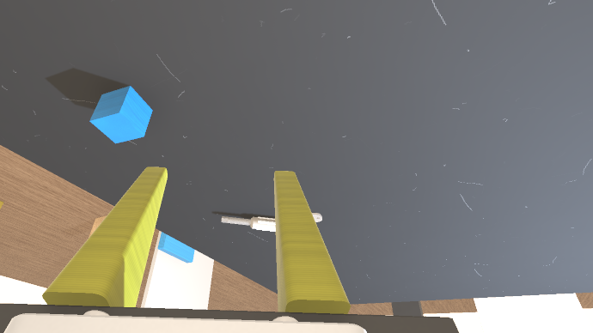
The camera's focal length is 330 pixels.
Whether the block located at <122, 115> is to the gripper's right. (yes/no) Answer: no
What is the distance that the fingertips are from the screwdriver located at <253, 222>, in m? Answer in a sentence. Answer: The screwdriver located at <253, 222> is located 0.395 m from the end effector's fingertips.
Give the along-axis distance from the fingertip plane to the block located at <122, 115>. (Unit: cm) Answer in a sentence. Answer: The approach-axis offset between the TCP and the block located at <122, 115> is 16.1 cm.
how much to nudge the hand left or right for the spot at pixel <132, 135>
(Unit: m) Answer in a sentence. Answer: The lateral move that lines the hand up with the spot at pixel <132, 135> is 0.103 m left.
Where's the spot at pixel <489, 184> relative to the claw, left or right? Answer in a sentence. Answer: Relative to the end effector, the spot at pixel <489, 184> falls on the right.
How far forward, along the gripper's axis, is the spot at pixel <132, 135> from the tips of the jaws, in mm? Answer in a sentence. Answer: The forward offset of the spot at pixel <132, 135> from the gripper's fingertips along the gripper's axis is 168 mm.
